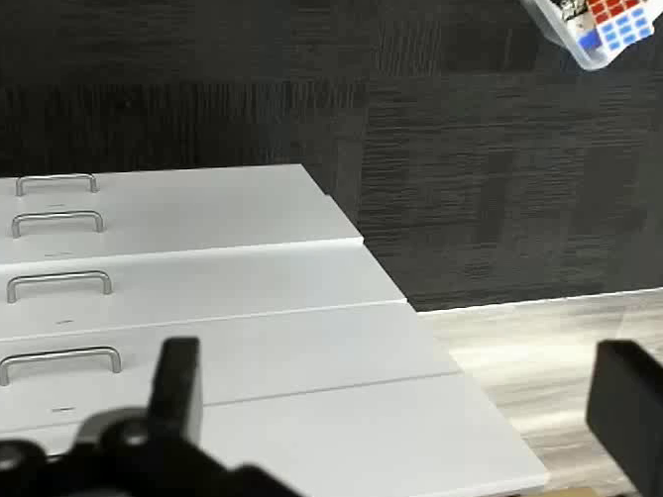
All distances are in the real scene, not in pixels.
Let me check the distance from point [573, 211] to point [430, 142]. It comes to 0.40 m.
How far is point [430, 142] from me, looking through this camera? It's about 1.40 m away.
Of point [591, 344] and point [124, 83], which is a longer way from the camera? Point [591, 344] lies farther out.
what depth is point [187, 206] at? Looks like 1.01 m.
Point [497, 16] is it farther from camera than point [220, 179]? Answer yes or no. Yes.
